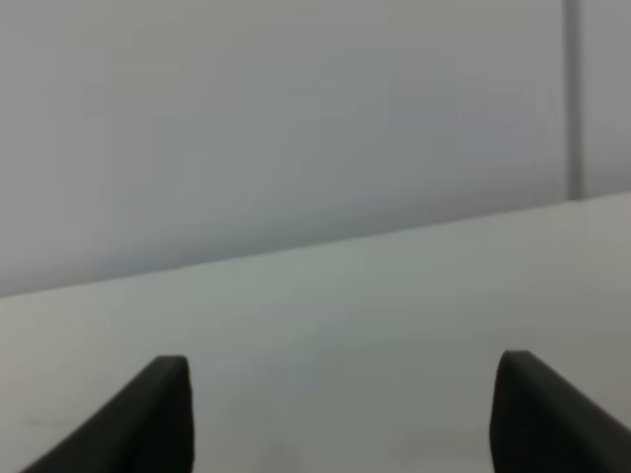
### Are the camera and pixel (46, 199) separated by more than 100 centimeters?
no

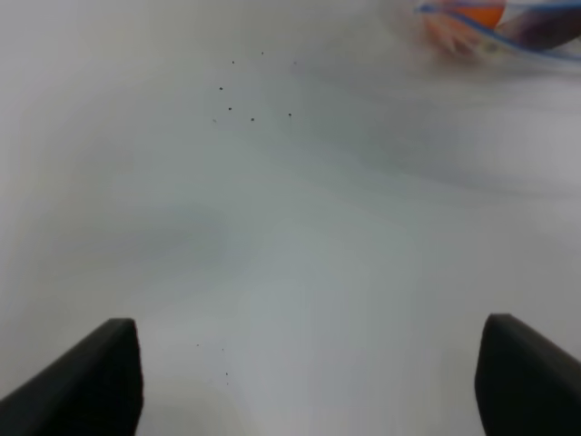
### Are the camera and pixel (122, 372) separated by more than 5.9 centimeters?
yes

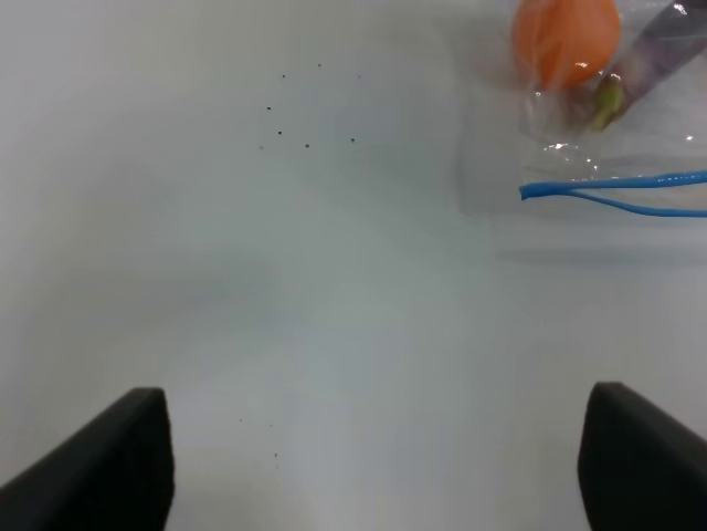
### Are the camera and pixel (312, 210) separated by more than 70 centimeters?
no

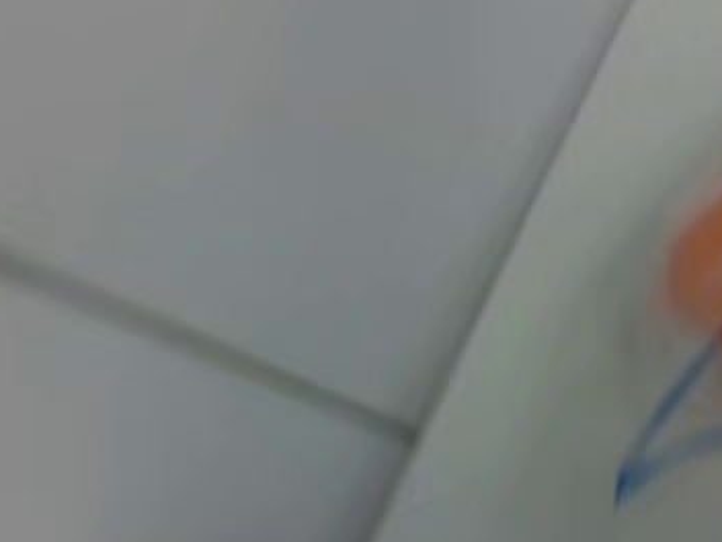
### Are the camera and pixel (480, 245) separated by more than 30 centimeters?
yes

